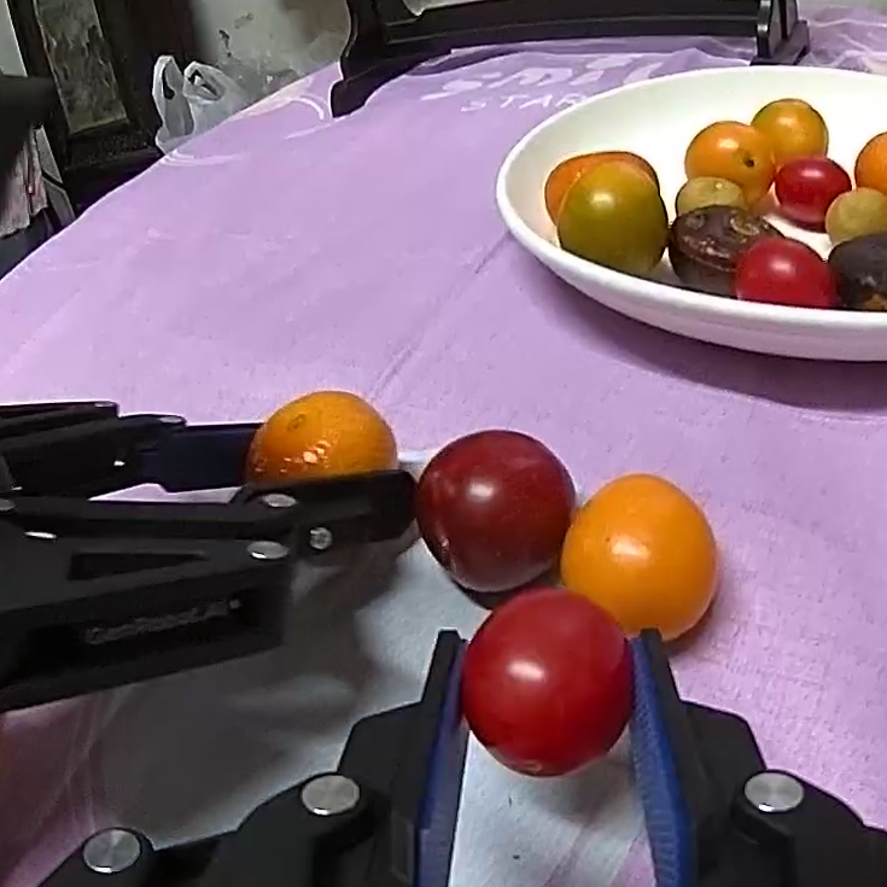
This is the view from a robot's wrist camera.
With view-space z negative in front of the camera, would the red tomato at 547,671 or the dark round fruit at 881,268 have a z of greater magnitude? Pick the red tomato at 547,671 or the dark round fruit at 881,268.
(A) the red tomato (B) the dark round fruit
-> B
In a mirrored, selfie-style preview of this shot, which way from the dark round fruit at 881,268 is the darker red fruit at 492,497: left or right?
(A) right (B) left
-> A
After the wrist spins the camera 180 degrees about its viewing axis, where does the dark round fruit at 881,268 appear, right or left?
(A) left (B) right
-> A
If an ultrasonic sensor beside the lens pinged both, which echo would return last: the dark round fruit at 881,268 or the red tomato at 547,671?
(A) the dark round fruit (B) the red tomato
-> A
